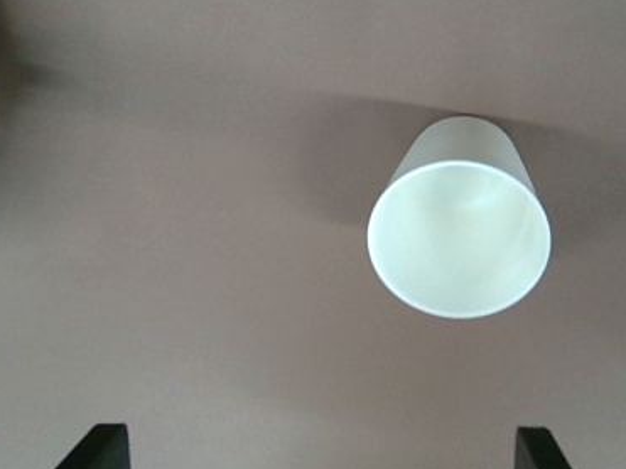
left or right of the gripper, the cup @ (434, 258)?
Right.
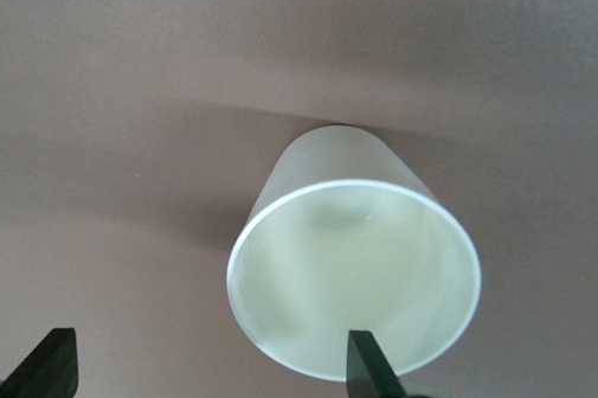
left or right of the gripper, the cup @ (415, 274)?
Right.
